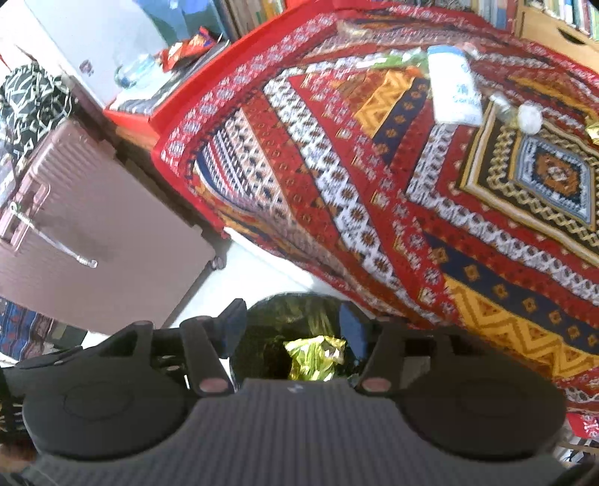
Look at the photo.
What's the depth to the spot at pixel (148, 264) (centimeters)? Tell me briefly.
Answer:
In camera coordinates, the spot at pixel (148, 264) has a depth of 77.0 centimeters.
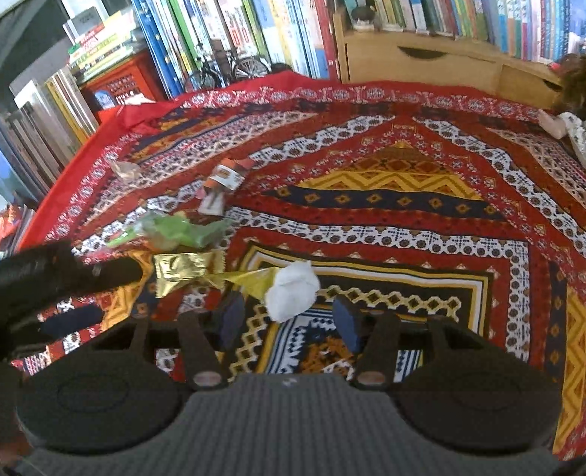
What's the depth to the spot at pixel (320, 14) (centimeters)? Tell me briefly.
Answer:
In camera coordinates, the spot at pixel (320, 14) has a depth of 32.2 centimeters.
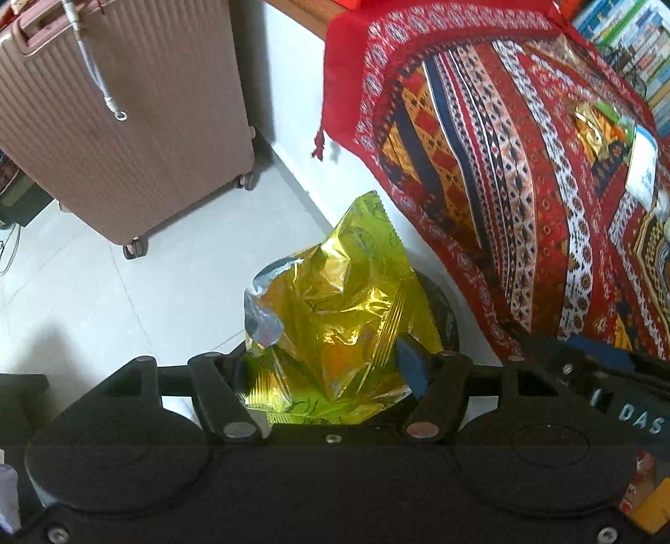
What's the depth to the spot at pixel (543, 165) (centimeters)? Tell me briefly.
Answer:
In camera coordinates, the spot at pixel (543, 165) has a depth of 24.1 centimeters.
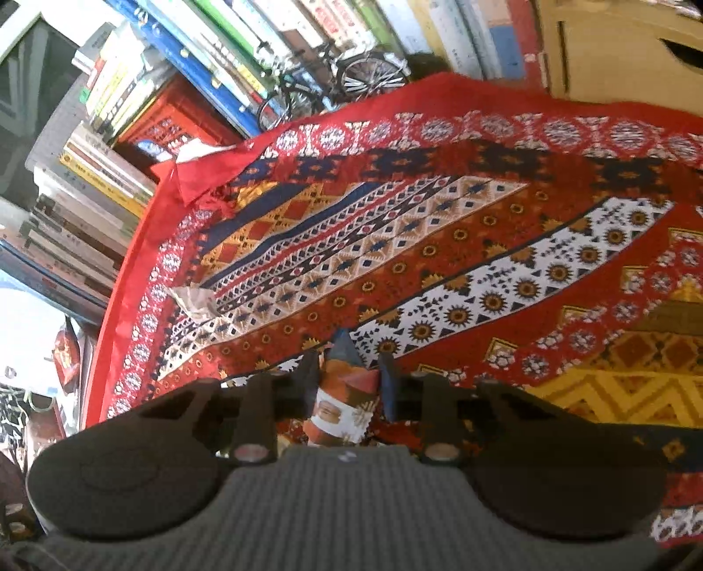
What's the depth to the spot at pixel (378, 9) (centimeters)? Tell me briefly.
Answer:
In camera coordinates, the spot at pixel (378, 9) has a depth of 21.5 centimeters.
